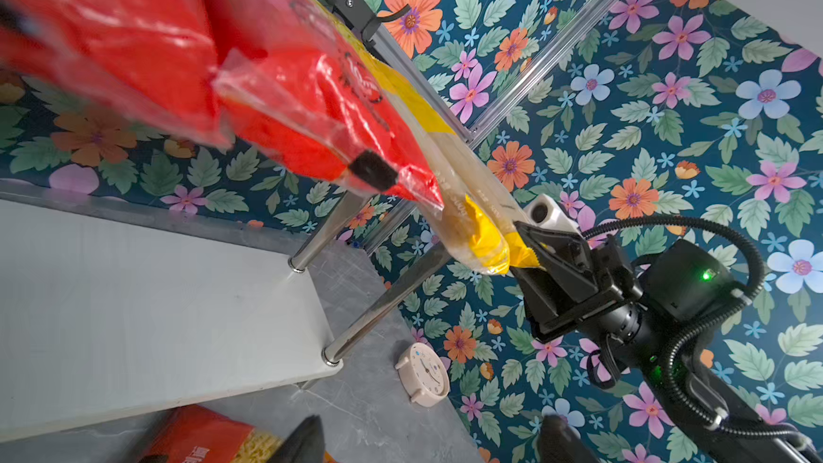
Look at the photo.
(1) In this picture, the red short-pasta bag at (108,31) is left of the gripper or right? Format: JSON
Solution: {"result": "left"}
